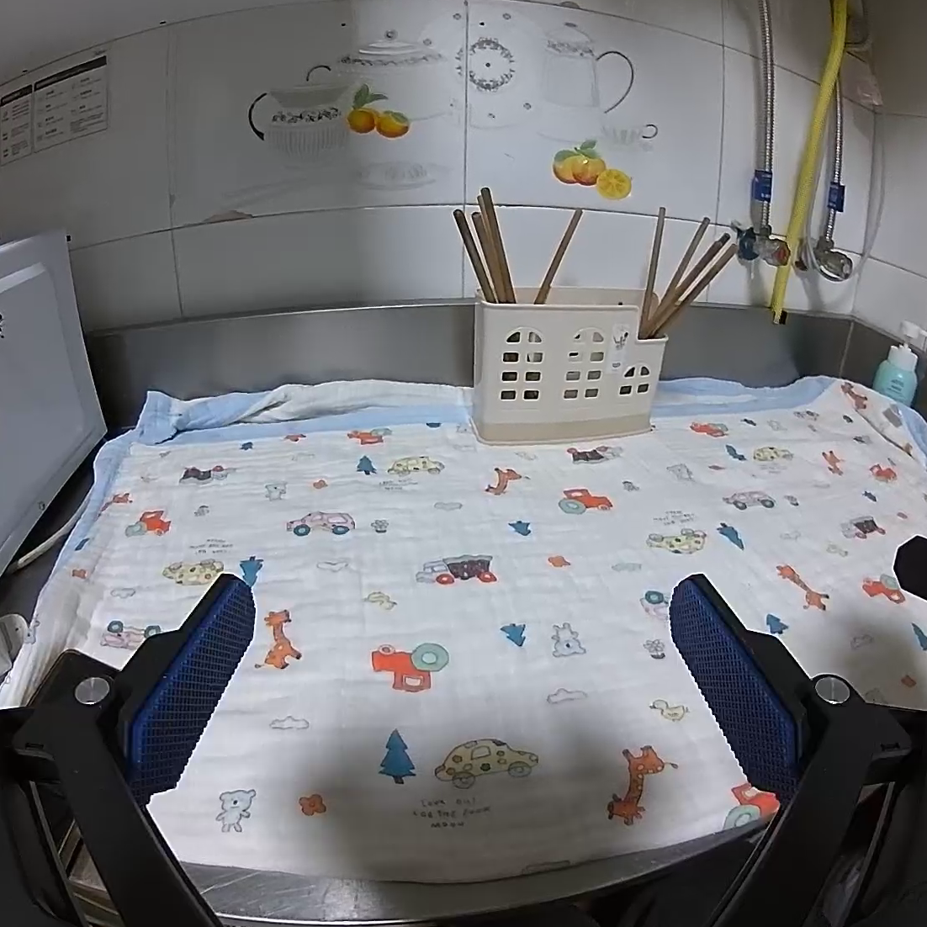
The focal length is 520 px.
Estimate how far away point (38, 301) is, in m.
0.351
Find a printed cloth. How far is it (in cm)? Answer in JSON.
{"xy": [463, 691], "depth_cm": 26.7}
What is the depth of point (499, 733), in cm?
24.2
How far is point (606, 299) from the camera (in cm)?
51.5
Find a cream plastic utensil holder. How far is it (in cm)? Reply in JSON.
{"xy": [565, 368], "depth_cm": 48.0}
